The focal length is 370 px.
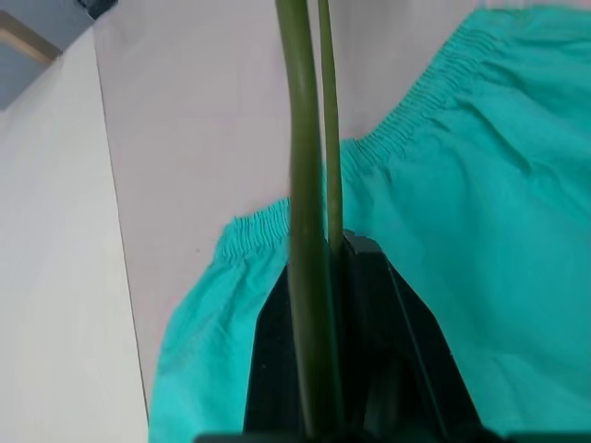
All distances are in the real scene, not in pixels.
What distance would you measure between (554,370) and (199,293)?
180 millimetres

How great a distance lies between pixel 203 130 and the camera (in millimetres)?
308

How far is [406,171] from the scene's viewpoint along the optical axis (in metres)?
0.184

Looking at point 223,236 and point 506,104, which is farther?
point 223,236

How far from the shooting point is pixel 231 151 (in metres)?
0.283

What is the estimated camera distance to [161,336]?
258mm

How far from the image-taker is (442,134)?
0.182 metres

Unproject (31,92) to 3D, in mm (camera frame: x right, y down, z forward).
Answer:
(-385, -194, 526)

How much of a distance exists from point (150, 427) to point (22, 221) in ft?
1.091

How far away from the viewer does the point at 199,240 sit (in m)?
0.269

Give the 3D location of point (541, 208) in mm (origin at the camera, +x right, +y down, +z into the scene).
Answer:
(106, -7, 152)

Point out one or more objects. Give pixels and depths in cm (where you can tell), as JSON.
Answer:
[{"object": "shorts", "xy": [499, 240], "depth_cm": 15.6}, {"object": "hanger", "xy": [305, 185]}]

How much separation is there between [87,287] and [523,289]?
0.327 m

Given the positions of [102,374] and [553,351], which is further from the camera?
[102,374]

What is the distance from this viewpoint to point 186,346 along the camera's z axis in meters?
0.209

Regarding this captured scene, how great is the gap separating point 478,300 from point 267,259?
111 mm

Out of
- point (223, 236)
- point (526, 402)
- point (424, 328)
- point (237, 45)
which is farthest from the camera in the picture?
point (237, 45)

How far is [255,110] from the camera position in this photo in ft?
0.931
